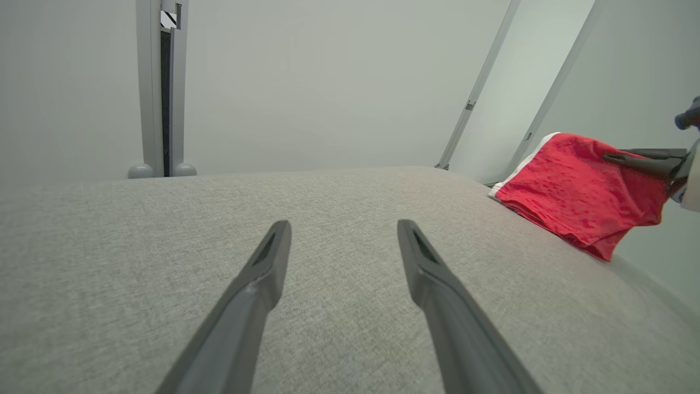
[INFO] farther object (the point at (x=404, y=137) | the point at (x=315, y=45)): point at (x=404, y=137)
[INFO] direct distance the point at (x=155, y=71)–the point at (x=420, y=245) (m): 0.515
[INFO] closer: the point at (x=361, y=36) or the point at (x=333, y=159): point at (x=361, y=36)
[INFO] the point at (x=360, y=14) z-depth (m): 0.565
